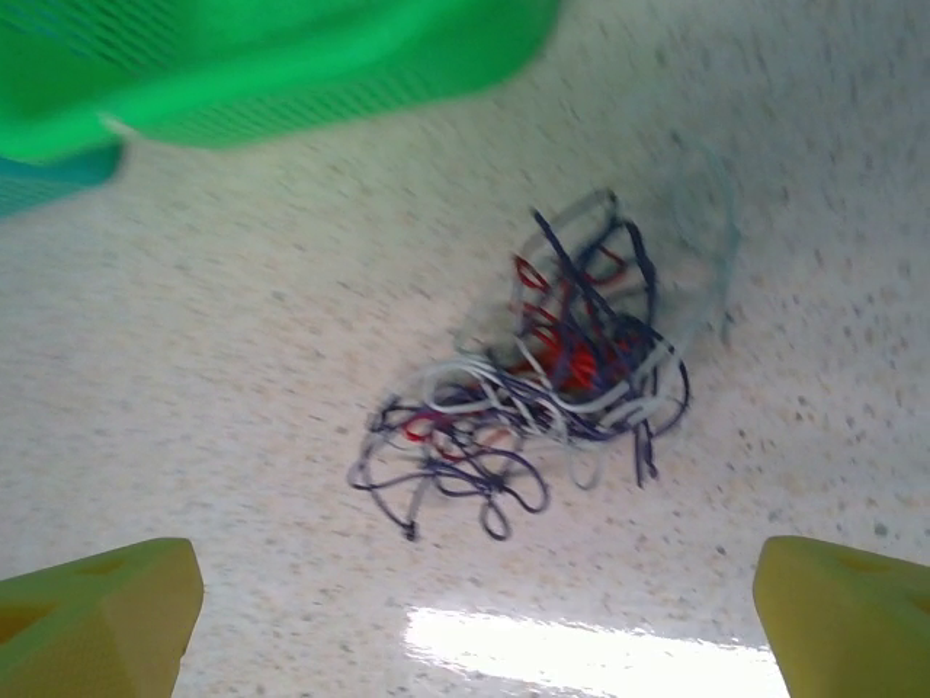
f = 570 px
Input: What's the approach-axis offset to the teal basket at (x=26, y=185) from the fingertips?
Output: approximately 24 centimetres
Input: Left or right of the claw is the teal basket at (x=26, y=185)?
Output: left
Input: Tell me which way, left or right, the TCP should go for the green basket at (x=214, y=73).
Output: left
Input: Advance the TCP 20 centimetres along its approach direction: would it remain short of the green basket at (x=214, y=73)?
Output: no
